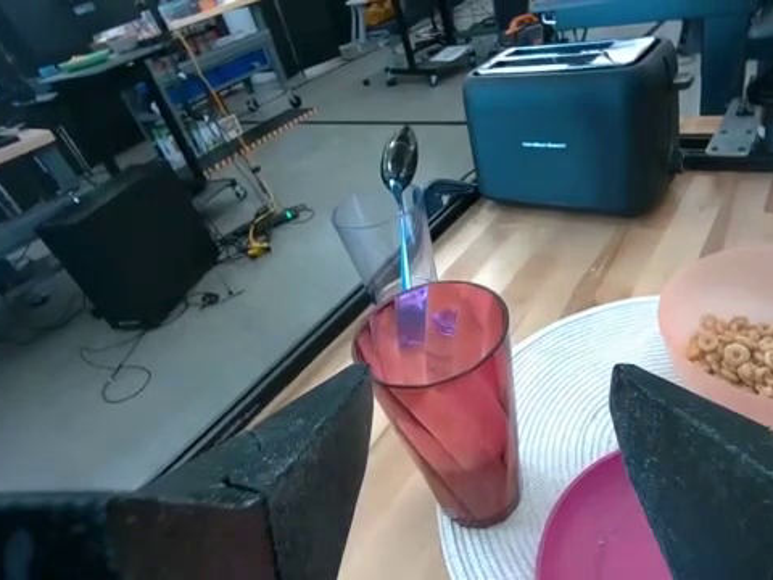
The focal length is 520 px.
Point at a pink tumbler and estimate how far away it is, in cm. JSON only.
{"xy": [450, 395], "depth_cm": 26.6}
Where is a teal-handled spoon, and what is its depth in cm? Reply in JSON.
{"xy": [403, 210], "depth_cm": 46.8}
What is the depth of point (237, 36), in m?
4.722
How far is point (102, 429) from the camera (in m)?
1.903
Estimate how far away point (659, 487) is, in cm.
8.7
